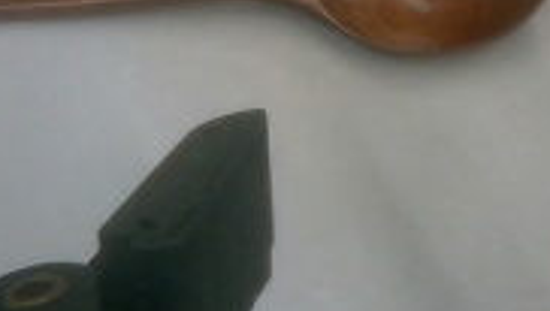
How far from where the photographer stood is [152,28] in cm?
19.7

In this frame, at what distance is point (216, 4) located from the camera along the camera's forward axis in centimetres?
19.7

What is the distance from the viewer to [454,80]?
0.605 ft

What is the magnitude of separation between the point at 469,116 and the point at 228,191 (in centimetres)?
11.6

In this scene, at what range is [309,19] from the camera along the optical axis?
193 mm

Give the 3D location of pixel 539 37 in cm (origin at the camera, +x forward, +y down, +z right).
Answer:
(18.5, -3.5, 7.9)

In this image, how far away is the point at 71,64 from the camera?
19.6 centimetres

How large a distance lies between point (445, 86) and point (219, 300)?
122 mm

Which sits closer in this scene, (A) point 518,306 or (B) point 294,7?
(A) point 518,306

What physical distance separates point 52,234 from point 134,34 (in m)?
0.058

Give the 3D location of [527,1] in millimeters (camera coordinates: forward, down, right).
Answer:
(168, -42, 69)

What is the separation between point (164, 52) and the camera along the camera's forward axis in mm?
195

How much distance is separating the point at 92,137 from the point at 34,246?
0.031m

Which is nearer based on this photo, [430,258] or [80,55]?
[430,258]

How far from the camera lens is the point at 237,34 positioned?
194mm

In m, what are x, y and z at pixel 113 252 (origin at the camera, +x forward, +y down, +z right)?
(0.073, 0.010, -0.016)

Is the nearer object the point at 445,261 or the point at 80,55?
the point at 445,261

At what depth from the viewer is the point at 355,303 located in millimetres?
172

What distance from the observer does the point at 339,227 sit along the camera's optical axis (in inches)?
6.97

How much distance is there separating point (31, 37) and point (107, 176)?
0.154ft

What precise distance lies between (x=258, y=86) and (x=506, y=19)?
0.235ft
